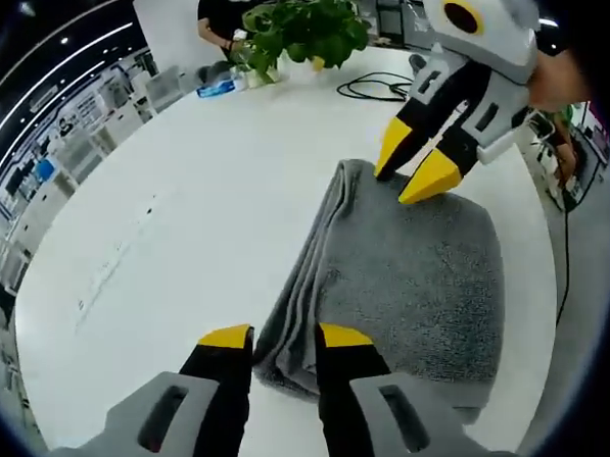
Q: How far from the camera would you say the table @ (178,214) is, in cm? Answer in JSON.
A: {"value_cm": 26}
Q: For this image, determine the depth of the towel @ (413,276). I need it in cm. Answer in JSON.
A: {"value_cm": 13}
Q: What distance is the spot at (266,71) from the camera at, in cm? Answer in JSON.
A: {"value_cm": 43}
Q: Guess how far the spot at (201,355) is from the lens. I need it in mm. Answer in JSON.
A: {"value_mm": 70}
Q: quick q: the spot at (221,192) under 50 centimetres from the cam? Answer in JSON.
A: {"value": true}
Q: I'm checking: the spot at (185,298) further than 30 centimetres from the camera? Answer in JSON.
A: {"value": false}
